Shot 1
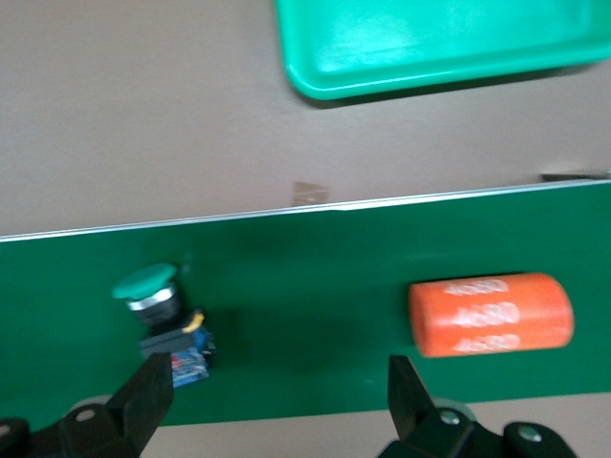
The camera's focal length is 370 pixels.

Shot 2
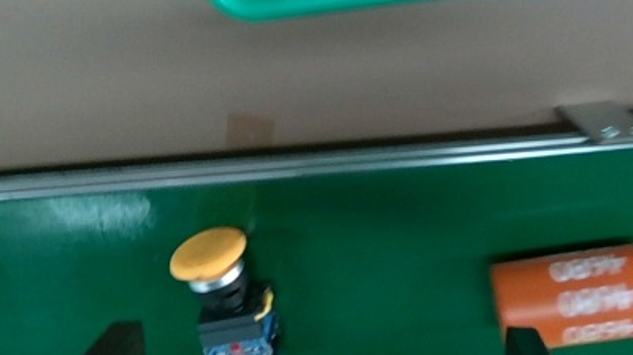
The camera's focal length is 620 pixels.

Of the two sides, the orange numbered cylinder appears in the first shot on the right.
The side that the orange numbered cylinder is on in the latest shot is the right.
